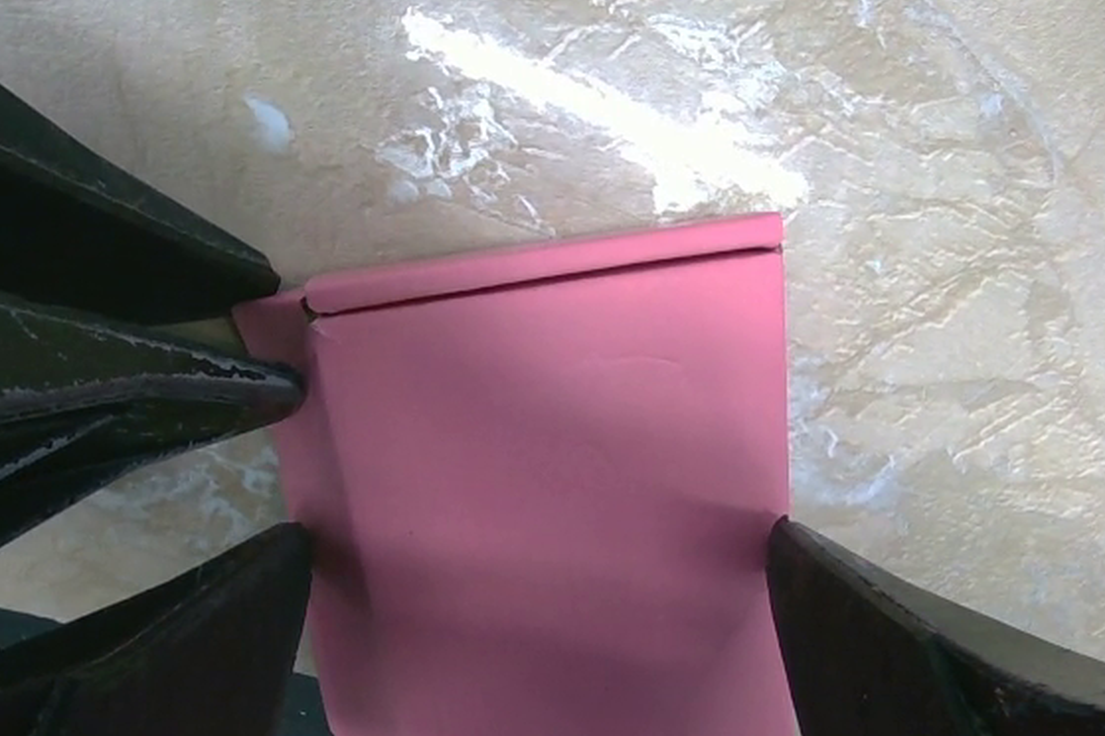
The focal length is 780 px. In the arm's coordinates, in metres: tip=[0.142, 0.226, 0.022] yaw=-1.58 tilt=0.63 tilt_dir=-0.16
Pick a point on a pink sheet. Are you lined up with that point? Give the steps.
Pink sheet: pixel (536, 452)
Going straight down, the gripper lands at: (534, 538)
Error right in the image ≈ 0.001 m
Error up in the image ≈ 0.018 m
Image right, in the arm's axes = (cos(yaw), sin(yaw)) = (cos(-1.58), sin(-1.58)) = (-0.009, -1.000)
Image up, in the arm's axes = (-sin(yaw), cos(yaw)) = (1.000, -0.009)
Move = error right × image right + error up × image up = 0.001 × (-0.009, -1.000) + 0.018 × (1.000, -0.009) = (0.018, -0.001) m
New position = tip + move = (0.142, 0.226) + (0.018, -0.001) = (0.160, 0.225) m
Length of the move = √(0.018² + (-0.001)²) = 0.018 m
Lined up (within 0.02 m)? 0.018 < 0.02, so yes
